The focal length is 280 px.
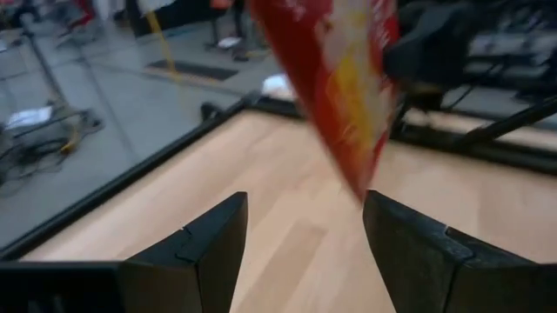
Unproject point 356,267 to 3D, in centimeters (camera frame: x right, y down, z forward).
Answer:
(9.6, 13.7, 35.7)

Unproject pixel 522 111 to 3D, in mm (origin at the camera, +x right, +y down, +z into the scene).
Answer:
(411, -81, 474)

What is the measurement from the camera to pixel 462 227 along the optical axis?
403 millimetres

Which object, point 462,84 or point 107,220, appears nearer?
point 462,84

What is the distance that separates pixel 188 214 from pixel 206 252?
410 mm

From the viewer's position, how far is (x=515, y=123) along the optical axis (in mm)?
482

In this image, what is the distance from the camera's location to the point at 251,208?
453 millimetres

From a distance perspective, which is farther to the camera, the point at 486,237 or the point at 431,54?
the point at 486,237

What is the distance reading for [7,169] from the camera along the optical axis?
2.211 metres

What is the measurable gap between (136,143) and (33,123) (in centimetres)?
101.7

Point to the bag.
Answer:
[343, 78]

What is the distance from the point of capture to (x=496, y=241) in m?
0.380

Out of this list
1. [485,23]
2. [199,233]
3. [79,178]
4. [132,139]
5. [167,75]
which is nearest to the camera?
[199,233]

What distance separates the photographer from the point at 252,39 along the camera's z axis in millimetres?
4739

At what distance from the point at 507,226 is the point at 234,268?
46.7cm

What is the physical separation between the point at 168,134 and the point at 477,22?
100.78 inches

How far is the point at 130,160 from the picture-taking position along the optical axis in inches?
85.99

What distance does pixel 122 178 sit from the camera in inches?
19.95
